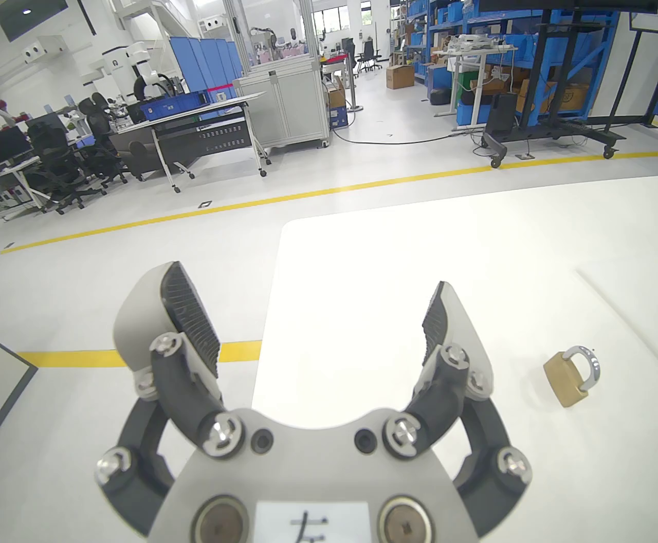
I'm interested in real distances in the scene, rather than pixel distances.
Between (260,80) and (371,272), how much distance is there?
298.1cm

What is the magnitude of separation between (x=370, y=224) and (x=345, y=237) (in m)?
0.06

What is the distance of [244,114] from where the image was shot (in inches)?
92.47

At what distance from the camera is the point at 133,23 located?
4.35m

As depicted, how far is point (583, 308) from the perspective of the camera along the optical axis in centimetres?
28.6

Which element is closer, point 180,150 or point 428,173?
point 428,173

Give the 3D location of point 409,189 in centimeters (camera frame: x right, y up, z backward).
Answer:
(69.6, 63.9, -190.0)

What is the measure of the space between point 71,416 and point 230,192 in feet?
6.66

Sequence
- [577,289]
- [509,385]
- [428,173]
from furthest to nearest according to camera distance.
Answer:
[428,173]
[577,289]
[509,385]

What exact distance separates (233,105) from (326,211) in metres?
1.53

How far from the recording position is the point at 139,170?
3158 millimetres

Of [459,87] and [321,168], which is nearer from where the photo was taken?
[321,168]

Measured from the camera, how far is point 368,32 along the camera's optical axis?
5.64m

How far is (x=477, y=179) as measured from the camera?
6.054 feet

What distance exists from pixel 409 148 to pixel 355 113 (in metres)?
1.80

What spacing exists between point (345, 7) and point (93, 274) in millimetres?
7433

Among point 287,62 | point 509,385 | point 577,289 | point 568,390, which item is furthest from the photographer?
point 287,62

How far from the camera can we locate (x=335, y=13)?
5353 mm

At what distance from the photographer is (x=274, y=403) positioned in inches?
10.93

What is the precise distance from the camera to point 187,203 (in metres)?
2.42

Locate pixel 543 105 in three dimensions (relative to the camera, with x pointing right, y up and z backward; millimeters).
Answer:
(2177, 1620, -2193)

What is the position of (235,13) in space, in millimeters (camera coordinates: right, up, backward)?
(-806, 2464, -2172)

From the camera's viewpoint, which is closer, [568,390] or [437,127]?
[568,390]
